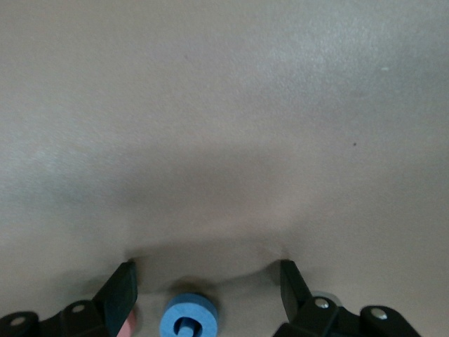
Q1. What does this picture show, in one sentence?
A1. It shows a robot gripper's two black fingers on either side of a small blue rounded object on a plain, light-coloured surface.

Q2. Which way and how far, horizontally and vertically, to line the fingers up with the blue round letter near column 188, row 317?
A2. left 1 cm and down 2 cm

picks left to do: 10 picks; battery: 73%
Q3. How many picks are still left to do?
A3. 10 picks

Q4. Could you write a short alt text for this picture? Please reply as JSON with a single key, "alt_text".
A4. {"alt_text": "A small blue ring-shaped object on a plain pale grey surface, between two black gripper fingers"}

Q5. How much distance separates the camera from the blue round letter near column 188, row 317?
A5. 15 cm

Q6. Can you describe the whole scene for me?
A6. A mostly empty, pale grey-beige surface fills the view, with soft shadows and a few tiny specks on it. At the bottom edge, a small blue rounded object with a hole in it sits between two black gripper fingers with metal screws. A bit of something pink peeks out beside the left finger.

